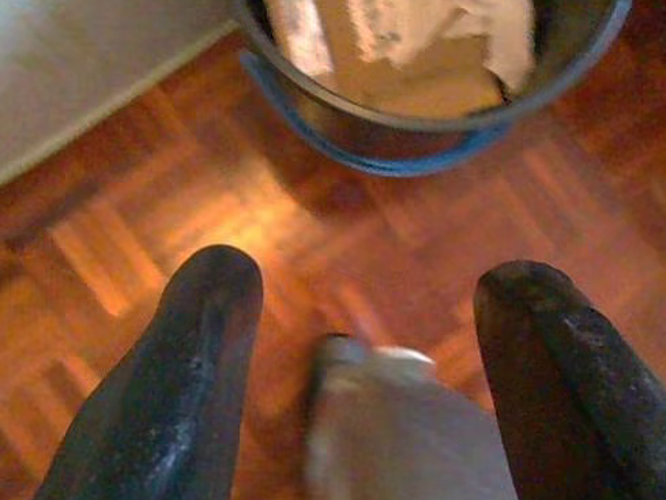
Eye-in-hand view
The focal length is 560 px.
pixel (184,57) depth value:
64.1 cm.
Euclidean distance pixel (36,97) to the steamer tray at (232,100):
Not visible.
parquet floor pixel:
(53,275)
